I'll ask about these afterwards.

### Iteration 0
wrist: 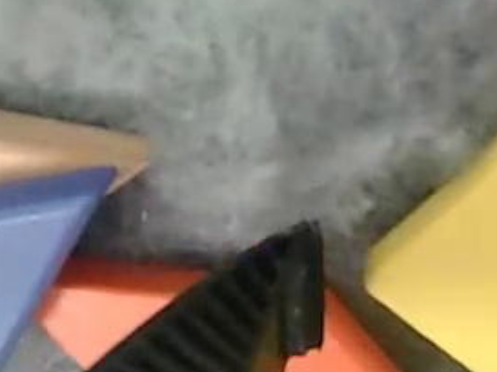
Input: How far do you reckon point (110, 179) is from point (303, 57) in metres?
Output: Approximately 0.029 meters.
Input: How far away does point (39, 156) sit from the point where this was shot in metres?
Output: Point (39, 156) sits about 0.112 meters away.
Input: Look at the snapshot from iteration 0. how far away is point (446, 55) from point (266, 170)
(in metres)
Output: Roughly 0.031 meters in a straight line.
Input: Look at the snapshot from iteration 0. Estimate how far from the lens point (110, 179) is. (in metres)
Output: It's 0.109 meters away.

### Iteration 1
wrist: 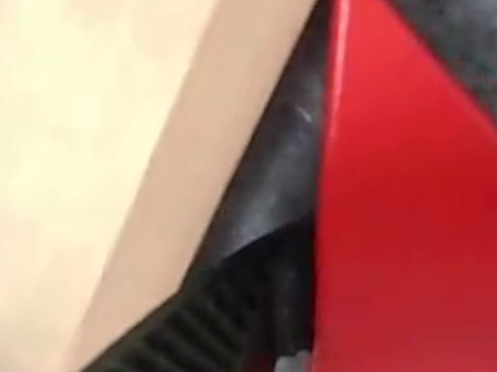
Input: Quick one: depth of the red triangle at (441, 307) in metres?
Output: About 0.110 meters from the camera.

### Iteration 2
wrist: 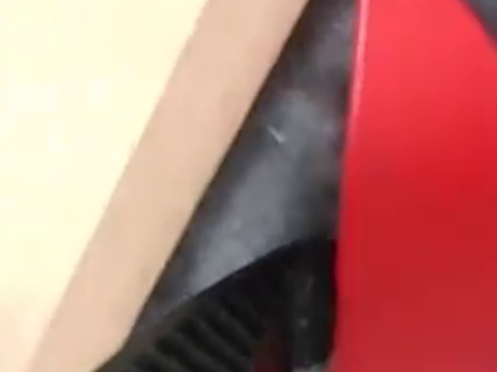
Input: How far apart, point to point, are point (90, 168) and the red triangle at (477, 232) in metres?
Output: My estimate is 0.053 meters.

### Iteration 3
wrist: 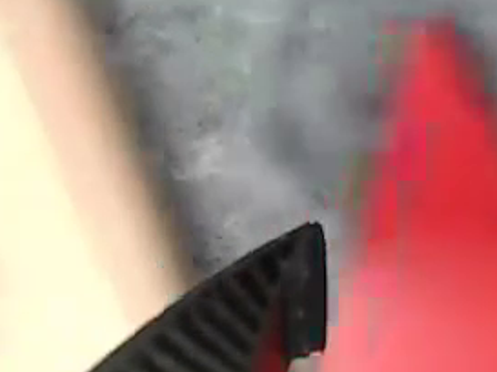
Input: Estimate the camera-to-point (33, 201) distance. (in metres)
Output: Roughly 0.152 meters from the viewpoint.
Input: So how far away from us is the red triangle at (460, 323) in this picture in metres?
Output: I'd say 0.127 meters.

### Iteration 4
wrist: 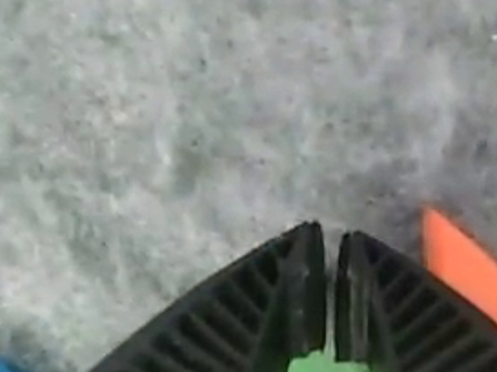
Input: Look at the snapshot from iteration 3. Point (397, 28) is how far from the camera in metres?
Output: I'd say 0.124 meters.

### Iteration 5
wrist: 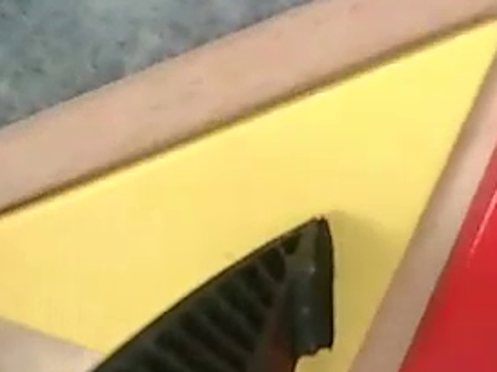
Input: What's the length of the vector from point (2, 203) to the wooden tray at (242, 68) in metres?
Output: 0.040 meters
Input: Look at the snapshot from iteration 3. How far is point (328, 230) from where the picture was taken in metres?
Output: About 0.138 meters from the camera.
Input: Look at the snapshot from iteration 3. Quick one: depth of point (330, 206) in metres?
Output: Looks like 0.136 meters.
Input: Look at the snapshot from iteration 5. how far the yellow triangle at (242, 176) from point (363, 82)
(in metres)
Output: About 0.023 meters apart.
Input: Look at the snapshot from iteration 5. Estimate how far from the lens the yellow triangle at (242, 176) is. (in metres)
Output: Roughly 0.126 meters.
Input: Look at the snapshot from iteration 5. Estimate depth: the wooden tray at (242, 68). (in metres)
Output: 0.122 meters from the camera.
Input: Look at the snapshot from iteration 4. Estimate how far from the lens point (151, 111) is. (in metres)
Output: Point (151, 111) sits about 0.131 meters away.
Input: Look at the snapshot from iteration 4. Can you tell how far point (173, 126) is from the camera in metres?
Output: About 0.131 meters.
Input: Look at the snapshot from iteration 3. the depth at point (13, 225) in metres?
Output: Looks like 0.154 meters.
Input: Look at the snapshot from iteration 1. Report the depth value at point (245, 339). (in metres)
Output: The depth is 0.100 meters.
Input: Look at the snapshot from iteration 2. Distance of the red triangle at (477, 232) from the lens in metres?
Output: Roughly 0.105 meters from the viewpoint.
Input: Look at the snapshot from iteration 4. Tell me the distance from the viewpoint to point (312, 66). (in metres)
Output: Somewhere near 0.125 meters.
